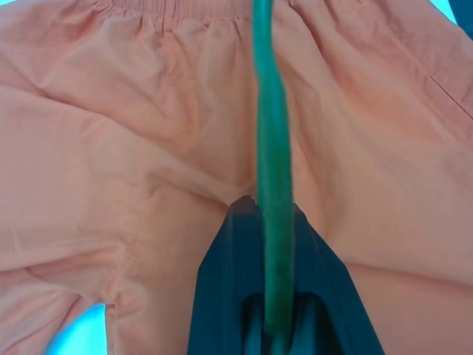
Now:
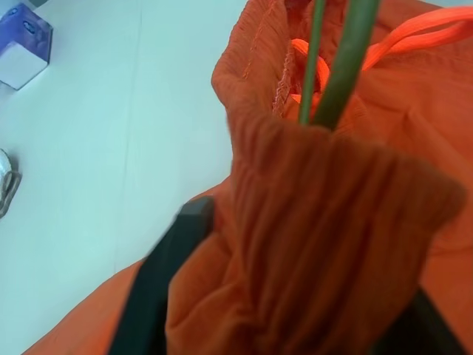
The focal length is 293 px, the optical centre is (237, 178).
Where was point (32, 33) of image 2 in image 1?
out of view
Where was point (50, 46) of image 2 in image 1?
out of view
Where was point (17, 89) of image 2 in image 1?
out of view
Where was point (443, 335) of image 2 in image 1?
on the gripper
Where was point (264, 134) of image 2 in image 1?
moved
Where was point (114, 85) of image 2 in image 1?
out of view
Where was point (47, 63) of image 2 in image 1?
out of view
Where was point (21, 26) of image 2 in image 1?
out of view
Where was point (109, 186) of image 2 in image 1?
out of view
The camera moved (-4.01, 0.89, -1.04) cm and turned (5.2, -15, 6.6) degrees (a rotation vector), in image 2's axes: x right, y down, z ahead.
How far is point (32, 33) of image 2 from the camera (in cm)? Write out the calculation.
In image 1: out of view, so can't triangulate
Estimated depth ≈ 51.6 cm
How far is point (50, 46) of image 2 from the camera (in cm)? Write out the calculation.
In image 1: out of view, so can't triangulate
Estimated depth ≈ 53.8 cm
